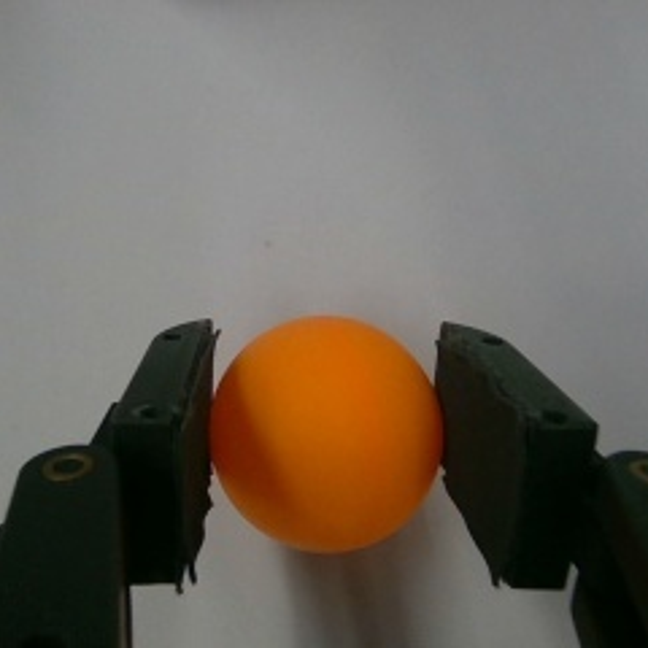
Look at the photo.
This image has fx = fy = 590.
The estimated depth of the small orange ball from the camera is 0.072 m.
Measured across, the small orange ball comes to 0.031 m.
